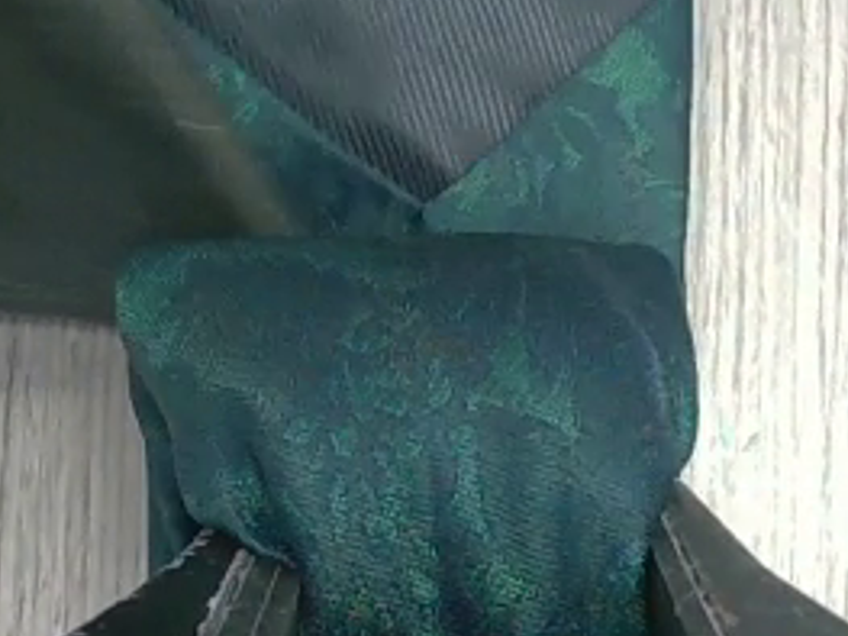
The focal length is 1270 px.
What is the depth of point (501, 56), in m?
0.17
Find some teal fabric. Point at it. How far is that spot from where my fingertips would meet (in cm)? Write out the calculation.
Where the fingertips would meet: at (477, 498), depth ≈ 14.9 cm
Teal fabric: at (427, 401), depth ≈ 12.3 cm
Forward = object depth − fingertip depth = 12.3 − 14.9 = -2.6 cm
Right of the fingertips ≈ -0.4 cm
Down from the fingertips ≈ -1.3 cm
Straight-line distance = √(forward² + right² + down²) = √((-2.6)² + (-0.4)² + (-1.3)²) = 2.9 cm
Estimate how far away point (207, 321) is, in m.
0.13
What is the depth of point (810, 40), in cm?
18.0
